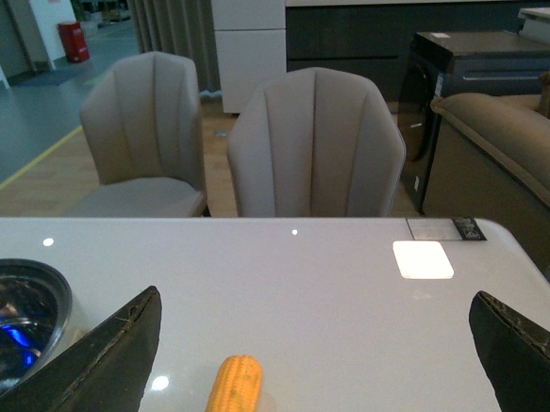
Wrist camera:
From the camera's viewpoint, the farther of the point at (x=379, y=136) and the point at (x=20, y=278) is the point at (x=379, y=136).
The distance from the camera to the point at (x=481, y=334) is 9.2 centimeters.
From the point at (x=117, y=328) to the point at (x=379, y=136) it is 93.0 centimeters.
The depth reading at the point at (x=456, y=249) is 69.1 centimeters.
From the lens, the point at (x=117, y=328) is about 8.1 centimeters away.
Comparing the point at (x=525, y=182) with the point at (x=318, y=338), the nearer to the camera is the point at (x=318, y=338).
